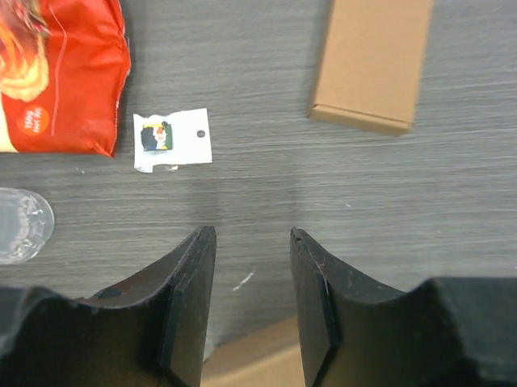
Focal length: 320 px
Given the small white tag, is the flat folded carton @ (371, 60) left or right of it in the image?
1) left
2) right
2) right
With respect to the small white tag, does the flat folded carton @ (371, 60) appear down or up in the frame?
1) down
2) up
2) up
